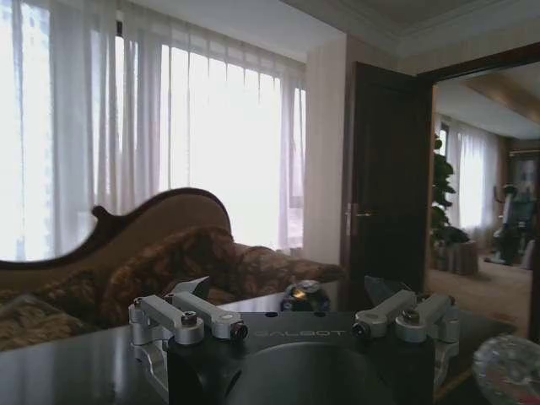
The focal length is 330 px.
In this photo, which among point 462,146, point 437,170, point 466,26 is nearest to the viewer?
point 466,26

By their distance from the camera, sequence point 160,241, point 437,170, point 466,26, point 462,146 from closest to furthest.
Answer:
1. point 160,241
2. point 466,26
3. point 437,170
4. point 462,146

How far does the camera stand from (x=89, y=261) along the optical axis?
5.396 feet

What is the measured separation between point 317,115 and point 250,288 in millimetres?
1532

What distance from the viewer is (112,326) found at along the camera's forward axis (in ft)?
4.77

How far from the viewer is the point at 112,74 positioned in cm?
224.8

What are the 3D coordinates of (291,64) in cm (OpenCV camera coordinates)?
(20.7, -138.0, 321.9)

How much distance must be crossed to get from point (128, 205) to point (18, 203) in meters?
0.62

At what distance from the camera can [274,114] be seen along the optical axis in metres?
3.14

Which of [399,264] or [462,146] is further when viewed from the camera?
[462,146]

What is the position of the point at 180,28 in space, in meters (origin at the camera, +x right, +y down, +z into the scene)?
(-0.688, -1.375, 2.548)

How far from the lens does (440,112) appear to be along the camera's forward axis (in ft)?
14.04

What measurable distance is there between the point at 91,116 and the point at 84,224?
2.343 feet

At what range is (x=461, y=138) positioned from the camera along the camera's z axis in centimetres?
453.4

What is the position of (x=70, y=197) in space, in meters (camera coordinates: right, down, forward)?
(-1.285, -0.055, 2.124)

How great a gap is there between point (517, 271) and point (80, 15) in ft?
17.89

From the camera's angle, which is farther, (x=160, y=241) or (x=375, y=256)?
(x=375, y=256)

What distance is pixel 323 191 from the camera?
2.58 meters

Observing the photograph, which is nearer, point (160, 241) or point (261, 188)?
point (160, 241)

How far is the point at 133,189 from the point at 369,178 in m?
1.70

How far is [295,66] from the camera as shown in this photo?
10.687 ft

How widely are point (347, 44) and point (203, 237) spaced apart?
1710mm

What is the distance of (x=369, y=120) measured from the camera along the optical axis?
236.3 cm
